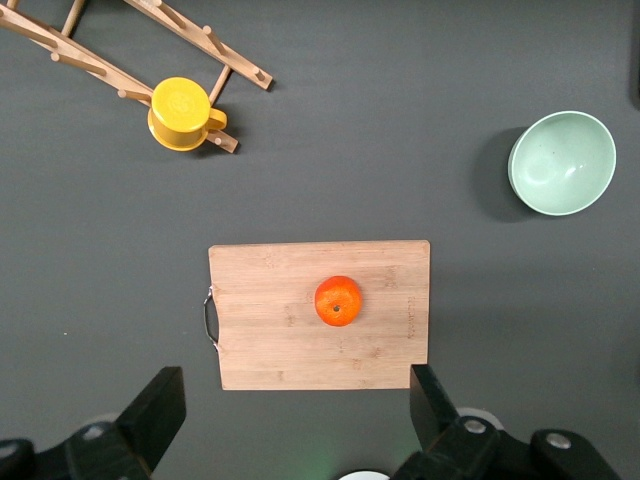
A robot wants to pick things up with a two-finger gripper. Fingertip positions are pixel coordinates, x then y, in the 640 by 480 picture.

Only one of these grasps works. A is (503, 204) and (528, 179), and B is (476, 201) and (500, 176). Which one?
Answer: A

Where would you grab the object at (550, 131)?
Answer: [[551, 149], [554, 106]]

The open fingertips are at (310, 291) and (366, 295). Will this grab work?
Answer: Yes

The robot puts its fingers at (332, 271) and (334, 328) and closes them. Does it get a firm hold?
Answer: Yes

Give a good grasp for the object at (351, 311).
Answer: [[308, 299], [366, 300]]

